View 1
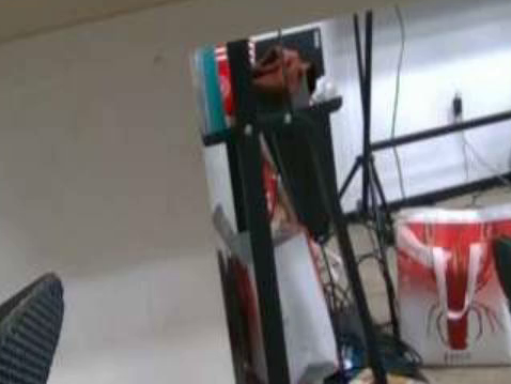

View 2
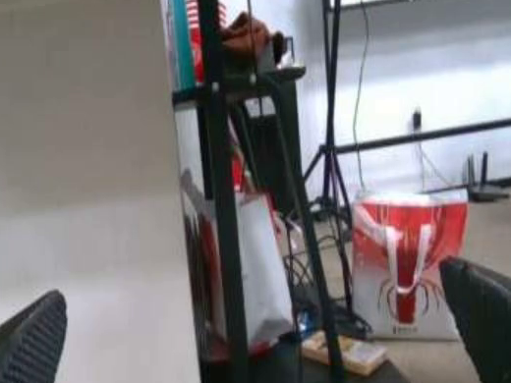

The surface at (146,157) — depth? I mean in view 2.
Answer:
78.8 cm
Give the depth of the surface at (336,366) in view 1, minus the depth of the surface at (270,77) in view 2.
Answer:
16.2 cm
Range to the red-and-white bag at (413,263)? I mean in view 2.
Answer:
130.3 cm
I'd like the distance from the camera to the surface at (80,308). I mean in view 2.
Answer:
79.1 cm
